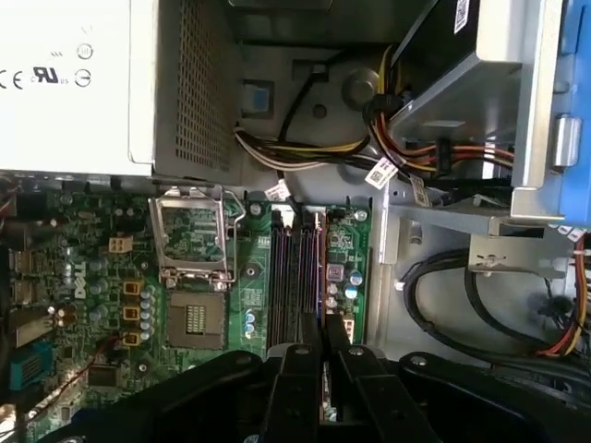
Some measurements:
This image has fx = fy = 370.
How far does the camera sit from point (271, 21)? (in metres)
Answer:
0.219 metres
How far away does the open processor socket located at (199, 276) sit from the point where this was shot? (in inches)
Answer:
9.8 inches
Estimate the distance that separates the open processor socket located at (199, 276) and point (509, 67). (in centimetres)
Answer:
20.8 centimetres
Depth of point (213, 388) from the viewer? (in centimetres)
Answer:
9.5 centimetres
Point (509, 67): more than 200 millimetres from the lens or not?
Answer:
no
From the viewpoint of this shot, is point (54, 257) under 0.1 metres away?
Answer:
no
